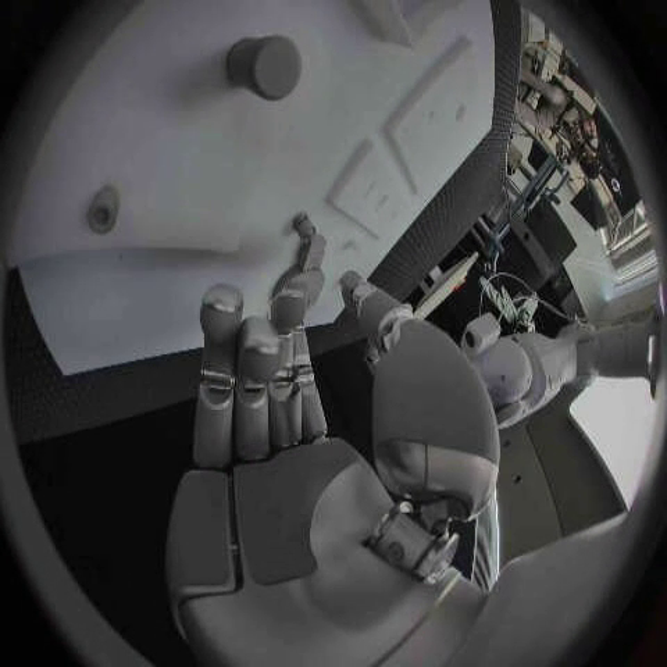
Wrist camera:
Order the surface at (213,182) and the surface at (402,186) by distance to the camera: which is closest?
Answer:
Going with the surface at (213,182).
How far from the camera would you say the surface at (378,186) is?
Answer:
It's roughly 146mm from the lens.
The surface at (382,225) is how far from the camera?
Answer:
The camera is 200mm from the surface at (382,225).
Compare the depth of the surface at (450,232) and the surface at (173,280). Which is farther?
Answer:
I think the surface at (450,232).
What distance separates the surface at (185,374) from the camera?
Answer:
Somewhere near 193mm.
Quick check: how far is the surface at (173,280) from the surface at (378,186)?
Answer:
178mm
